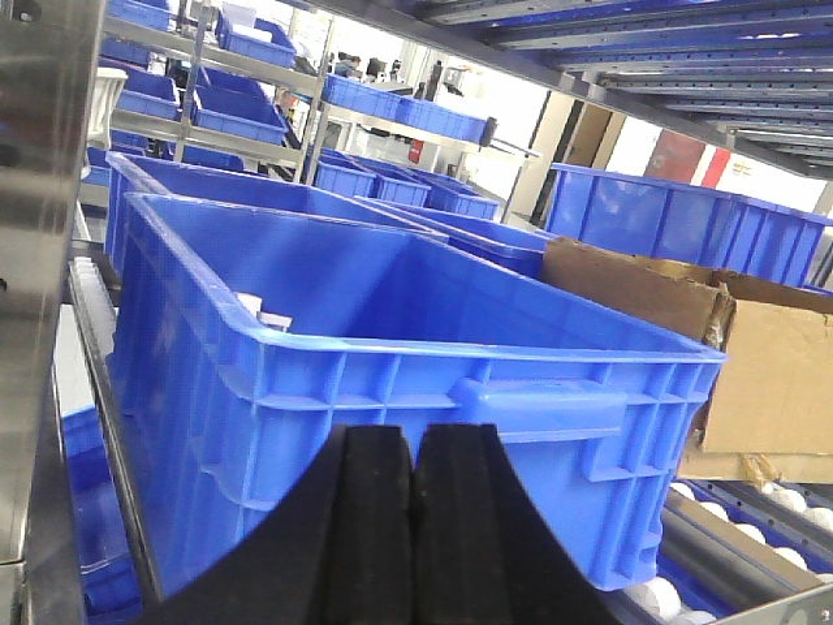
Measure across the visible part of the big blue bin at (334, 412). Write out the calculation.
Physical size ~ 41.7 cm
Edge pixels: (114, 388), (679, 451)
Apparent size = sqrt((679 - 114)**2 + (451 - 388)**2) = 569 px
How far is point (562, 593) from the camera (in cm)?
7.4
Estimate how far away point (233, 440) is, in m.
0.281
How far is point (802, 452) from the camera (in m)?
0.707
